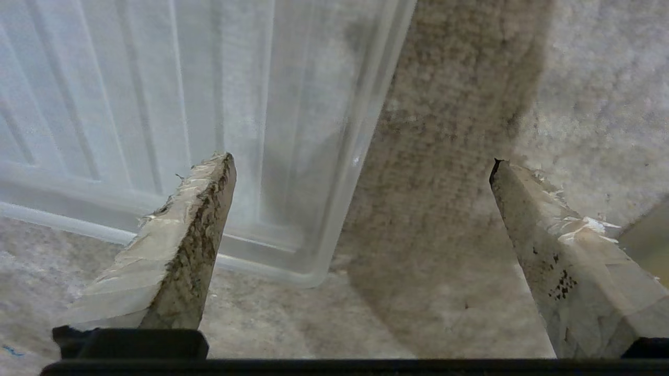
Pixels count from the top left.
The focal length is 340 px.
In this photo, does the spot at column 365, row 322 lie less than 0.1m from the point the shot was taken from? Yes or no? no
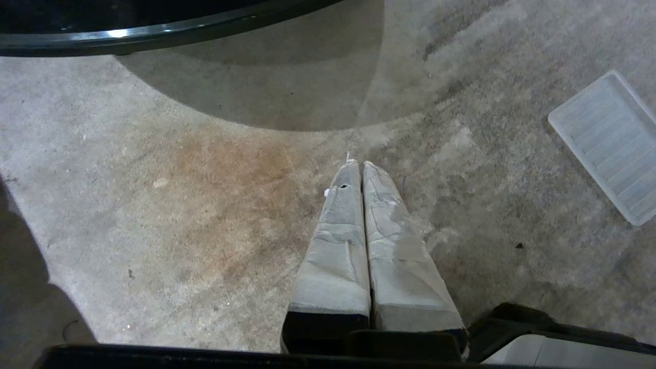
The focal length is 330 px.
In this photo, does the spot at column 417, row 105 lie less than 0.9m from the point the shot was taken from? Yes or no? yes
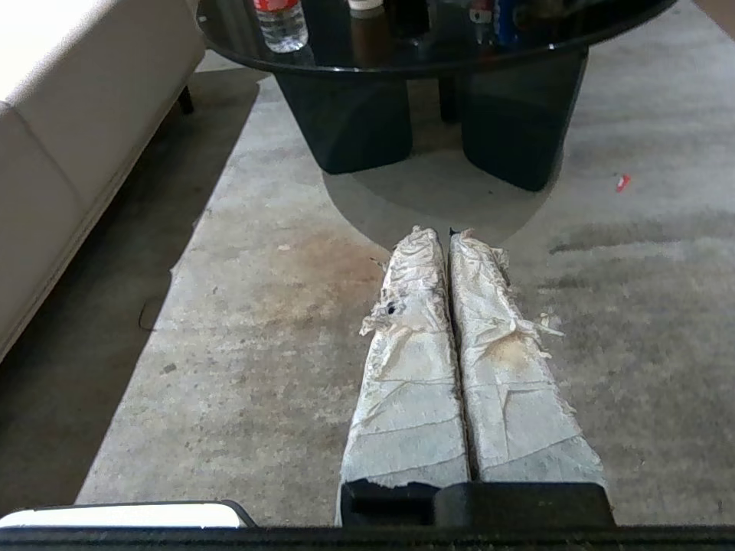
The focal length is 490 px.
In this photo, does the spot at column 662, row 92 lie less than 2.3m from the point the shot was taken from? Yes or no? yes
